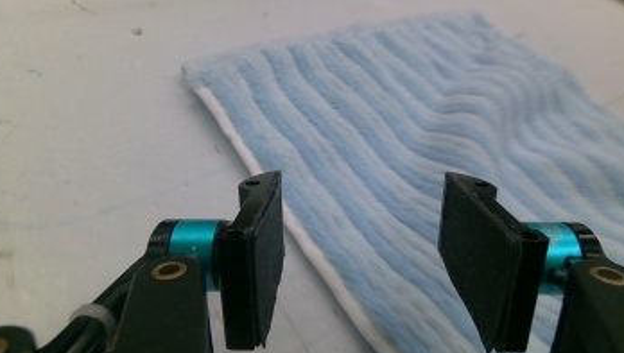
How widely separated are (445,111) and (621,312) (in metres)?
0.190

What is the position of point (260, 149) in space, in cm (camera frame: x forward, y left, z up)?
(18.3, 2.4, 1.2)

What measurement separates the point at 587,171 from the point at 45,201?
0.264 meters

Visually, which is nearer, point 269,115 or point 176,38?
point 269,115

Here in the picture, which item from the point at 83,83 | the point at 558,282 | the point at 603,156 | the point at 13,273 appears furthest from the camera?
the point at 603,156

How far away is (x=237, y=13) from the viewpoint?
26.2 centimetres

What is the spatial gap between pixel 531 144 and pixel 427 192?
0.293 ft

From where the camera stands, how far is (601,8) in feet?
1.393

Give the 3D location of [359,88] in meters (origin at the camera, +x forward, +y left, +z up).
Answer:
(0.232, -0.028, 0.052)

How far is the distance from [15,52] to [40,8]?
44 millimetres

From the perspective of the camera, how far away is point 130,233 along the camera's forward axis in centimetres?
14.3

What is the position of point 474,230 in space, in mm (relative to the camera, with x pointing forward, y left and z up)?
(86, -37, -12)

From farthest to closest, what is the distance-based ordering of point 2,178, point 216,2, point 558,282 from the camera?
point 216,2, point 2,178, point 558,282

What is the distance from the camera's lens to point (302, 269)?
0.480 ft

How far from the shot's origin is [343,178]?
0.594 feet

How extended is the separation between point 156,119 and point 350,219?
101mm

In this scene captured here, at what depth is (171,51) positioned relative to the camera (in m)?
0.221

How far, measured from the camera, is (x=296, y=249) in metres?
0.152

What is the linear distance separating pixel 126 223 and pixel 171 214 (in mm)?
16

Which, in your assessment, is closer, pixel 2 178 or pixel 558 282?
pixel 558 282

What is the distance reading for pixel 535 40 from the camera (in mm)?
330

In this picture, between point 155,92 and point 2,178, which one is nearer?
point 2,178

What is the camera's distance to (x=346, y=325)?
0.443 ft
